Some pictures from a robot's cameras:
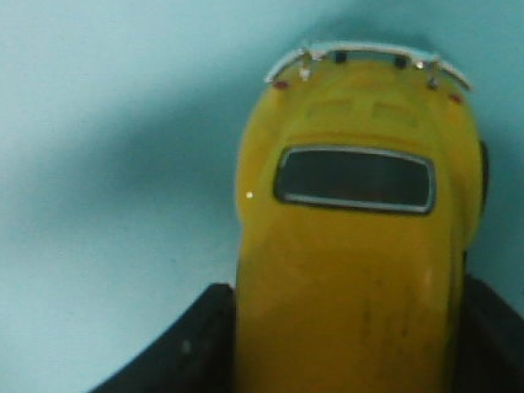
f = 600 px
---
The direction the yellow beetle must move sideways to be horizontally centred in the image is left.
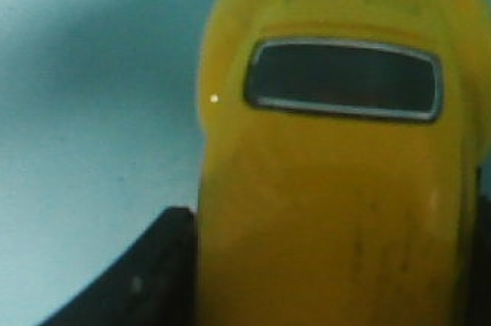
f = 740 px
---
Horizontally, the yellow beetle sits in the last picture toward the right.
